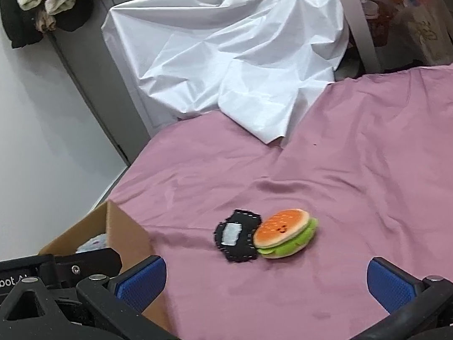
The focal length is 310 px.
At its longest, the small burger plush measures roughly 6.2 centimetres.
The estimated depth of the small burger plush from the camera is 28.2 centimetres.
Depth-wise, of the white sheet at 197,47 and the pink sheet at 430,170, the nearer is the pink sheet.
